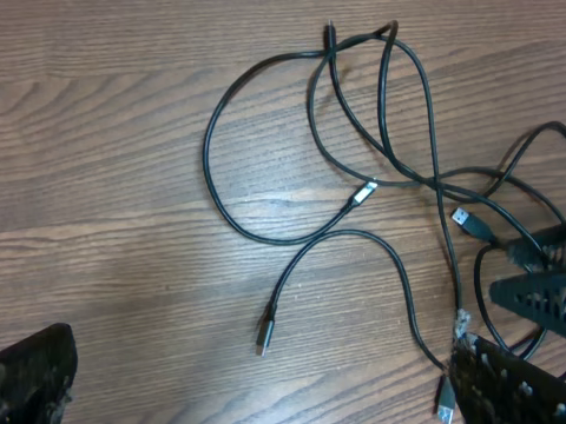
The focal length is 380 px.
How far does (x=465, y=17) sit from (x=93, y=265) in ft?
1.392

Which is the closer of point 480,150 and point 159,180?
point 159,180

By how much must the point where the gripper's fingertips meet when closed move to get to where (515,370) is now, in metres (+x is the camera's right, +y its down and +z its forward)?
(0.049, -0.003, -0.020)

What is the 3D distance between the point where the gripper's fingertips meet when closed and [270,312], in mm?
232

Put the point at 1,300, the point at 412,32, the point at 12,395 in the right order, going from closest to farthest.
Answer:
1. the point at 12,395
2. the point at 1,300
3. the point at 412,32

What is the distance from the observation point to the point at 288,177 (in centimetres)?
34.2

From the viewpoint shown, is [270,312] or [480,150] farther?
[480,150]

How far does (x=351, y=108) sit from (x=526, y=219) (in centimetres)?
20.5

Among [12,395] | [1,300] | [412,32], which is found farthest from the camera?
[412,32]

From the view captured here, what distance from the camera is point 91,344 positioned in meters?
0.300

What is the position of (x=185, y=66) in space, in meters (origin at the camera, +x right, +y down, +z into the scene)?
(-0.086, -0.128, 0.335)

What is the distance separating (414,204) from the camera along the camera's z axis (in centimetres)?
36.2

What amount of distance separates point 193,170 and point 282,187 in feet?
0.257

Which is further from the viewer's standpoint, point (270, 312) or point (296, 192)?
point (296, 192)

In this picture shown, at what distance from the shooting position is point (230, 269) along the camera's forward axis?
32.5cm

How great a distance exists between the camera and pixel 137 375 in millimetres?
304

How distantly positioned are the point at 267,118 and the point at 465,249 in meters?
0.222

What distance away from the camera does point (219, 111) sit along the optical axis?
0.335 metres

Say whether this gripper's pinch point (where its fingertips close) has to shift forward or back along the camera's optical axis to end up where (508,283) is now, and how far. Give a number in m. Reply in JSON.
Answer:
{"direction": "forward", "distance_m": 0.167}

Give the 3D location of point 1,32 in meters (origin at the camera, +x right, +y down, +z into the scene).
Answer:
(-0.235, -0.150, 0.309)

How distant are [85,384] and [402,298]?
0.909 feet

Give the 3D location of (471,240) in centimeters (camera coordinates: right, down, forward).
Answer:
(17.8, 2.7, 36.9)

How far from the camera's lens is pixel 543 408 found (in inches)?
2.65

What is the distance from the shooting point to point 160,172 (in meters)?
0.322

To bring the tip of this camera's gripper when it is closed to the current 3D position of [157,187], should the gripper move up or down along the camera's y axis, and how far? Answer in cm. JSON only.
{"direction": "up", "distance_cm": 5.4}

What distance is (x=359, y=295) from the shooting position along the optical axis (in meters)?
0.344

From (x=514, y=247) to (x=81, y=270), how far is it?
14.18 inches
